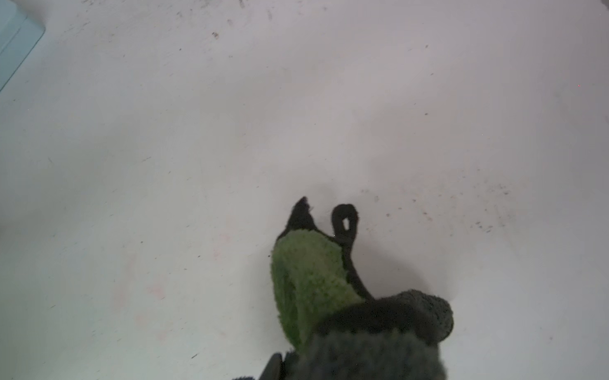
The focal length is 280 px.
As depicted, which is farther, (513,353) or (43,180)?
(43,180)

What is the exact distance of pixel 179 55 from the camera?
27.8 cm

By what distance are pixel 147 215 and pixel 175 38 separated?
16.3 cm

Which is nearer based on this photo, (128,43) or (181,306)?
(181,306)

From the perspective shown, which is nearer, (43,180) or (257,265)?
(257,265)

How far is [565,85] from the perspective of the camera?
212 millimetres

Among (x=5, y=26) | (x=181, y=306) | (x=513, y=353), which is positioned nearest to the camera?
(x=513, y=353)

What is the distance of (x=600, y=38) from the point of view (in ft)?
0.716

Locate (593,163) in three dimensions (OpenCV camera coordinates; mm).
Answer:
(211, -17, 193)

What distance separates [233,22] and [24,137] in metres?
0.225

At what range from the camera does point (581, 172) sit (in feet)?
0.634

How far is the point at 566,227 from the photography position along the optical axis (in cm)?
18.6

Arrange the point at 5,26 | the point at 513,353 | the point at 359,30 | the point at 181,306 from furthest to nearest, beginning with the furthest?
the point at 5,26 > the point at 359,30 > the point at 181,306 > the point at 513,353

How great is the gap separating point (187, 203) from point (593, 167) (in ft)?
1.019

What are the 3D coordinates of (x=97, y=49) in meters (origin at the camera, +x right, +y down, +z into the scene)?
(-0.207, -0.129, 0.297)

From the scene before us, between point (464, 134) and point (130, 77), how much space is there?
0.995 feet

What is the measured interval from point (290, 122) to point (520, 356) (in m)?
0.230

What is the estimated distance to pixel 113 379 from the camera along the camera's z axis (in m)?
0.209

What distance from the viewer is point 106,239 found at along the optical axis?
239mm

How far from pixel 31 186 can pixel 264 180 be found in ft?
0.717

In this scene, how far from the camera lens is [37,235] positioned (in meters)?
0.250

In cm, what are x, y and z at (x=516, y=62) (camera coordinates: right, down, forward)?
(17.1, -9.5, 22.3)

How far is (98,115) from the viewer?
0.274 m
